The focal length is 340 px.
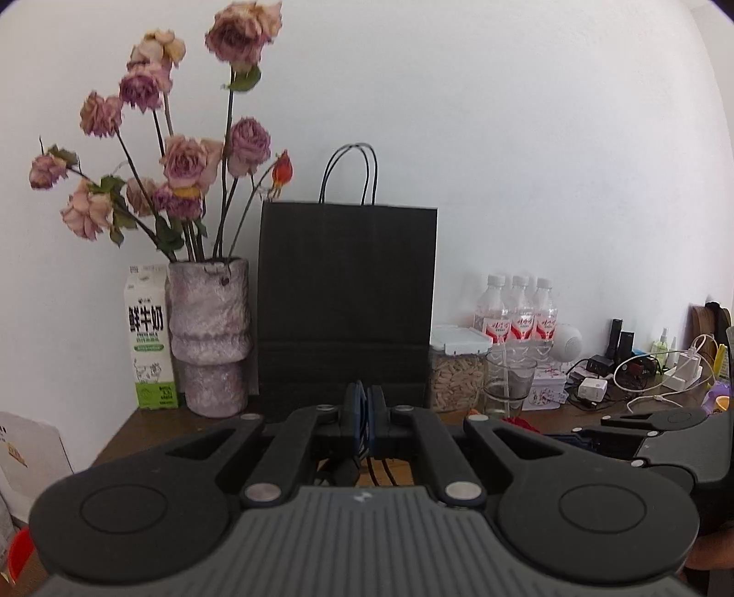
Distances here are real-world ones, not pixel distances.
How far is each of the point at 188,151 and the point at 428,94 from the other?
1.470 ft

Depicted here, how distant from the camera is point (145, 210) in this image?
1.381 ft

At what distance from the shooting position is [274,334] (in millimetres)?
470

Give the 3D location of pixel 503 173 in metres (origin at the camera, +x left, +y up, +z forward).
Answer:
(-0.270, 0.259, 0.590)

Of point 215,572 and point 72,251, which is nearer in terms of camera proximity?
point 215,572

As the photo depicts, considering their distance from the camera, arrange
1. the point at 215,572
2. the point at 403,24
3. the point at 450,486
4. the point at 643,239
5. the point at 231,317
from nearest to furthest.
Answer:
the point at 215,572 → the point at 450,486 → the point at 231,317 → the point at 403,24 → the point at 643,239

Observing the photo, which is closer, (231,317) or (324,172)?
(231,317)

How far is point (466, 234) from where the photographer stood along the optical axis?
60.1cm

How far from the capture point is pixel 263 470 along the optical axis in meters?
0.066

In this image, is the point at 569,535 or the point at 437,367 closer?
the point at 569,535

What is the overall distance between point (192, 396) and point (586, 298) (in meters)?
0.824

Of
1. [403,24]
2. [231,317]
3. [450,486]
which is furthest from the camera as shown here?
[403,24]

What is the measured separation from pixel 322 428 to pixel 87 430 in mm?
800

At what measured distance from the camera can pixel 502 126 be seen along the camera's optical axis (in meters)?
0.572

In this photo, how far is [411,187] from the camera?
1.867 ft

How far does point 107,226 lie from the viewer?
0.336 metres

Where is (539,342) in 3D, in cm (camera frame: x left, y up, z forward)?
(-34.5, -6.8, 60.9)

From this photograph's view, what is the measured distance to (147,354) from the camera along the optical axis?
1.494 feet

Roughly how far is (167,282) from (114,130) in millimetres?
246

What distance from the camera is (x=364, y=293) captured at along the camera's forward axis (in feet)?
1.573

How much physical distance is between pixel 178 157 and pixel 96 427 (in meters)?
0.629

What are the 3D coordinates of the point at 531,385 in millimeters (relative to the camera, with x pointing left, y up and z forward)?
(-264, -122, 485)

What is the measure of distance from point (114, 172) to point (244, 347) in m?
0.423
